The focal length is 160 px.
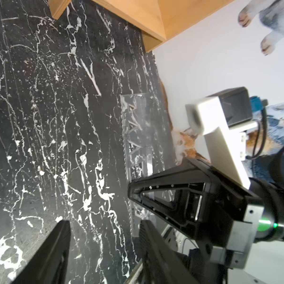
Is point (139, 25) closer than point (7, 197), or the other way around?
point (7, 197)

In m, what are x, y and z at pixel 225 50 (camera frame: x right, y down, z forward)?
(0.252, -0.270, 0.567)

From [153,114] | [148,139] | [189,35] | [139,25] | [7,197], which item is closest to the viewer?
[7,197]

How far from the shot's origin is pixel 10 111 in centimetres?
18.2

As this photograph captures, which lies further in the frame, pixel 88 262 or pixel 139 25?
pixel 139 25

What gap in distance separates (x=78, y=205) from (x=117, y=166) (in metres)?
0.122

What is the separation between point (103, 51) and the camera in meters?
0.366

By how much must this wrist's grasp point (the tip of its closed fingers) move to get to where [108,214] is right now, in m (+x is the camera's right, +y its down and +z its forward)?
(-0.047, 0.087, 0.219)

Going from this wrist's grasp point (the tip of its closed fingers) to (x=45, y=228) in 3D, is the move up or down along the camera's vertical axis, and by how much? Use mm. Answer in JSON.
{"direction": "down", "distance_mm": 69}

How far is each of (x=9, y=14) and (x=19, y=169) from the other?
0.713ft

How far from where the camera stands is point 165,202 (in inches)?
8.54

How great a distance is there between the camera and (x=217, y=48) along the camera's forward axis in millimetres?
572

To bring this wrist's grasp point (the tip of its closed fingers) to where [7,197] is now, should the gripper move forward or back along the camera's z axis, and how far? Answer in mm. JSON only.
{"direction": "forward", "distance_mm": 76}

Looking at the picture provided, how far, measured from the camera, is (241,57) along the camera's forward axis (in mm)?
558

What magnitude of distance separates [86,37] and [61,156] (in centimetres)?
25.2

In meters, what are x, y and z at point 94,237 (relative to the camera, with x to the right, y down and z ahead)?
(-0.087, 0.162, 0.277)

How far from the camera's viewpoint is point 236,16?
53.9 cm

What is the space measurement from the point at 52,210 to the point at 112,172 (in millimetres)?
144

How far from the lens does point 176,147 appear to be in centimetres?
68.6

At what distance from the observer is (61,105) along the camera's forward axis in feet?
0.827

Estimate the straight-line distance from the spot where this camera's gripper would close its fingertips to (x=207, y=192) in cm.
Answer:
13.4

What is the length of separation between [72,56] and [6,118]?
173mm

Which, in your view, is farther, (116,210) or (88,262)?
(116,210)

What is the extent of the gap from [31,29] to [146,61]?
38.9 centimetres

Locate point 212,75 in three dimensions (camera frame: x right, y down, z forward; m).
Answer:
(0.227, -0.209, 0.594)

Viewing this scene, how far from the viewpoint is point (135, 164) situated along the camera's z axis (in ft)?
1.354

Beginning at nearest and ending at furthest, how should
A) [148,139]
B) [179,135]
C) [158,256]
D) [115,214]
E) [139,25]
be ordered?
1. [158,256]
2. [115,214]
3. [139,25]
4. [148,139]
5. [179,135]
